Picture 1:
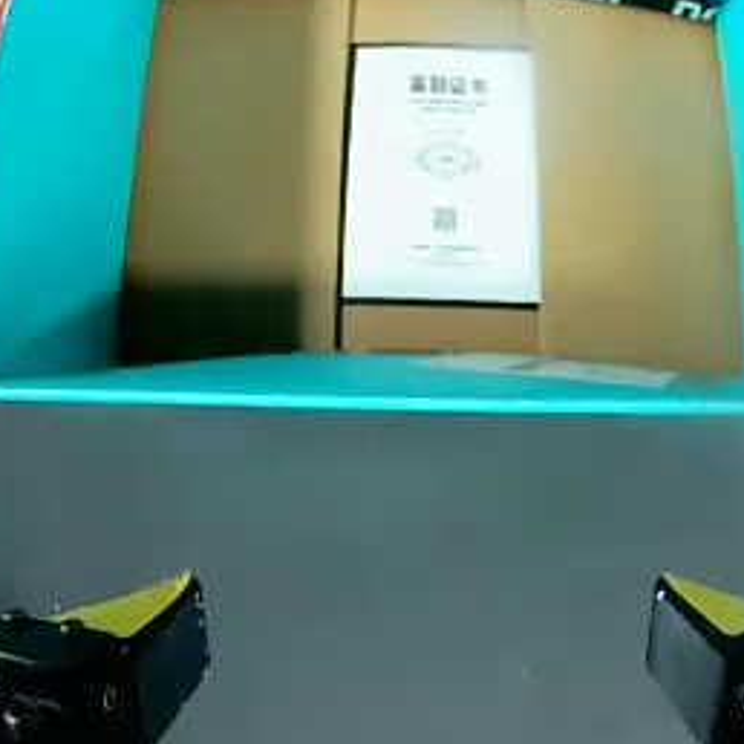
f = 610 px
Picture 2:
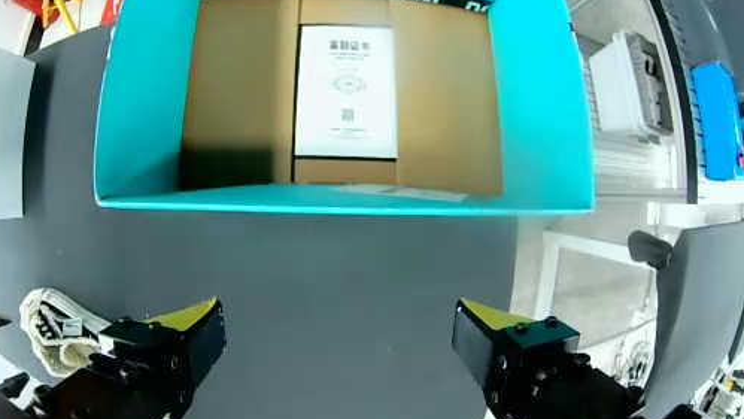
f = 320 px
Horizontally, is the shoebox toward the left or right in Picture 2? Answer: left
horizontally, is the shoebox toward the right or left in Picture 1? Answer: left
